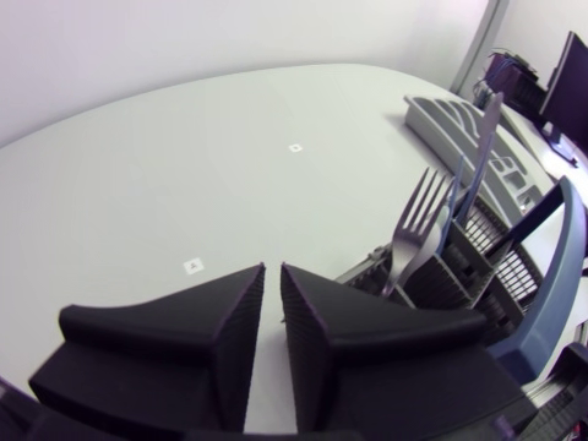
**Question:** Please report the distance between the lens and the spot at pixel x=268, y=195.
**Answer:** around 34.2 centimetres

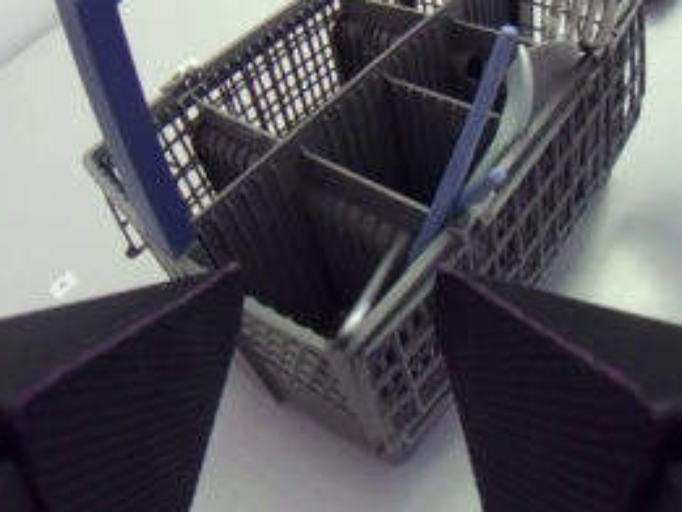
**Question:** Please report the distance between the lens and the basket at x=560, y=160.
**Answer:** around 20.7 centimetres

